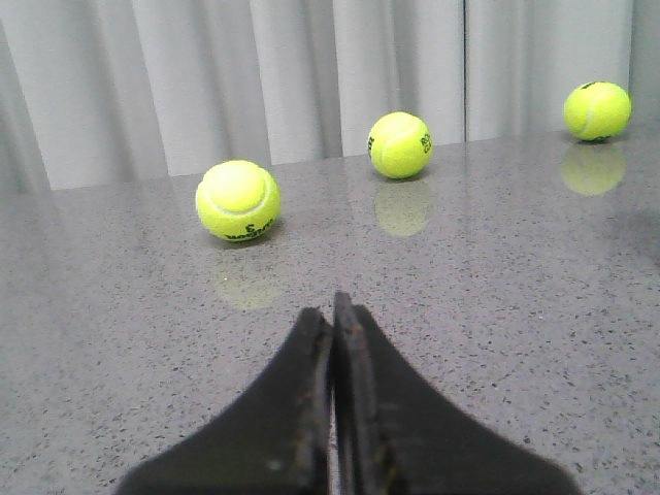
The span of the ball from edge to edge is seven centimetres.
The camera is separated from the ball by forty-one centimetres.
